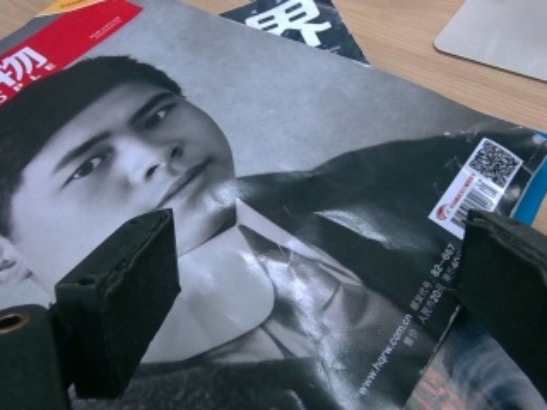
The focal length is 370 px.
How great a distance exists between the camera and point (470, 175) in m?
0.12

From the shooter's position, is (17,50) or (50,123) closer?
(50,123)

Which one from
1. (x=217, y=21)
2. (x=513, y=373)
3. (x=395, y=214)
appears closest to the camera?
(x=513, y=373)

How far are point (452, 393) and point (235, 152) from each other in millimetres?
98

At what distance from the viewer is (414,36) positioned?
245 mm

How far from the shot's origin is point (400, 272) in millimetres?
103

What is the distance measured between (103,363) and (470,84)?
23.1 cm

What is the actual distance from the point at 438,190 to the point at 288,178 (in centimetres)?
4.8

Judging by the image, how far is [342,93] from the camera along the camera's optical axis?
0.466 feet

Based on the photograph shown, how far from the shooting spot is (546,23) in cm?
22.7

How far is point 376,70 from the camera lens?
0.479 ft

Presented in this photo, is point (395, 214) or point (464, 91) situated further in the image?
point (464, 91)

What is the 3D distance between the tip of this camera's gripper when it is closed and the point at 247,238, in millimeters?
21

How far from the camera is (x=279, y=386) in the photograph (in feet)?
0.31

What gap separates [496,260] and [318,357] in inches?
1.92

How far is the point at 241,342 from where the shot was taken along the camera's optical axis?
0.331ft

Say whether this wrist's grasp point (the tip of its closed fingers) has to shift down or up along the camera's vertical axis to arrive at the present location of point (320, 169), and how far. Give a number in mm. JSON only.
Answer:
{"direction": "up", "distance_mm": 18}

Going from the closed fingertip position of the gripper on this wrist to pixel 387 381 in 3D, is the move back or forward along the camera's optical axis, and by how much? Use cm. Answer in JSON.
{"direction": "back", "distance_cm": 2.2}

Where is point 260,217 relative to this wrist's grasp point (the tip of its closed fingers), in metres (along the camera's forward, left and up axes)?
(0.006, 0.016, 0.002)

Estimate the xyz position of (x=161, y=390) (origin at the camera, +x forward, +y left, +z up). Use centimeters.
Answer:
(8.6, 2.6, -4.3)

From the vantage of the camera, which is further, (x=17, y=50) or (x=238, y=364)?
(x=17, y=50)

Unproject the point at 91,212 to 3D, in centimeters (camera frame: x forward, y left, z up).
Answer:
(13.3, 6.4, -0.3)

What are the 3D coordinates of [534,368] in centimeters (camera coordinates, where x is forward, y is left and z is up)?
(6.7, -4.8, -3.0)

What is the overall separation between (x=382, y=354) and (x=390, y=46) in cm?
21.4

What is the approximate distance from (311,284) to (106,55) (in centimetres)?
16.1

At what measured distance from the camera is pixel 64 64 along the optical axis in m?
0.19

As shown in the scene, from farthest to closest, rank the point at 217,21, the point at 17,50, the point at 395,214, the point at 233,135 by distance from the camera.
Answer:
the point at 17,50
the point at 217,21
the point at 233,135
the point at 395,214
